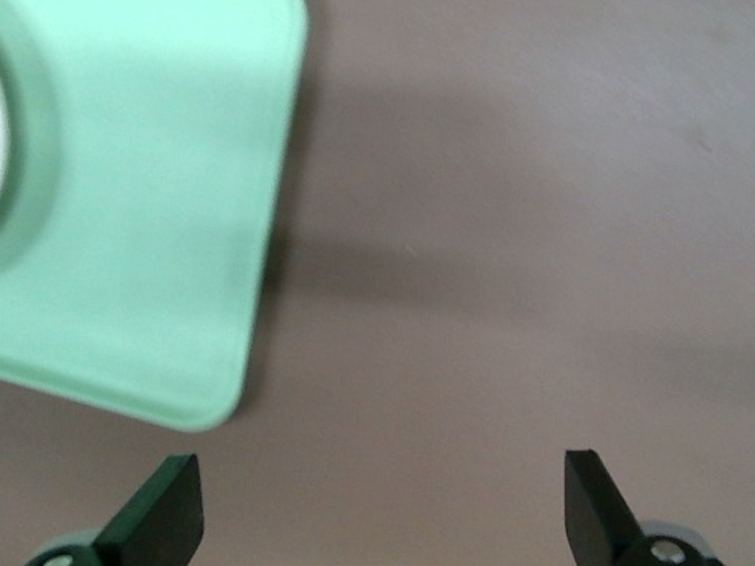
fingertip plane to the tray at (x=135, y=171) (cm) = 18.3
EE-frame vertical error the tray at (x=135, y=171) (cm; positive means up) = 7.5
the tray at (x=135, y=171) left/right of gripper = left
